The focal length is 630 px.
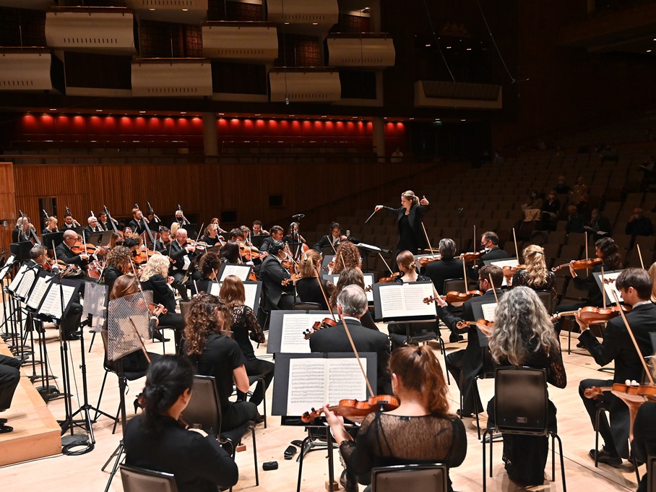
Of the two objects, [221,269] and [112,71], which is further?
[112,71]

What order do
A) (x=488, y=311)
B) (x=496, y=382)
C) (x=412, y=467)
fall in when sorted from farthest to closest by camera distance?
(x=488, y=311)
(x=496, y=382)
(x=412, y=467)

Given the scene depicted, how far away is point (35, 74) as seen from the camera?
15.3m

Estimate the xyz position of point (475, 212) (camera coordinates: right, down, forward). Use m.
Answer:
(3.21, -0.74, 13.62)

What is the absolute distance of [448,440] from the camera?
2.62 m

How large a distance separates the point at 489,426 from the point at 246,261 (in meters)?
6.24

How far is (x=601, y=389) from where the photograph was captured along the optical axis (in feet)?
11.6

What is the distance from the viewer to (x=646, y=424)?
9.60ft

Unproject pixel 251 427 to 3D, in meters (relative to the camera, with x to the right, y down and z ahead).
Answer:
(-0.55, 1.29, 4.48)

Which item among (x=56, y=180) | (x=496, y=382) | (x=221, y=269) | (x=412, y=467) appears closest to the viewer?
(x=412, y=467)

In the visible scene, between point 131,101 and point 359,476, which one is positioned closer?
point 359,476

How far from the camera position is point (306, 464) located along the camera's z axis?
4.63m

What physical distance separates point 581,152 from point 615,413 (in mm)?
14712

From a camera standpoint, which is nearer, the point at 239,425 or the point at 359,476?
the point at 359,476

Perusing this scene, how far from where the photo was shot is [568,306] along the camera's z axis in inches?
295

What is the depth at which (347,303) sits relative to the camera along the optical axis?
13.9 ft

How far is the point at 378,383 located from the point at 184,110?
590 inches

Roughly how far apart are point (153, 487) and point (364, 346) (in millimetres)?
1756

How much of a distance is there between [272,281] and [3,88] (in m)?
11.1

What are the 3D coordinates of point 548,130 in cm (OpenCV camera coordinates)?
(791, -414, 2240)

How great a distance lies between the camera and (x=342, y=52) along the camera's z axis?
18.8 metres

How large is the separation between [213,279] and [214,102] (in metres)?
12.0

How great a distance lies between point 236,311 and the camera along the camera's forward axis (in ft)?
15.8
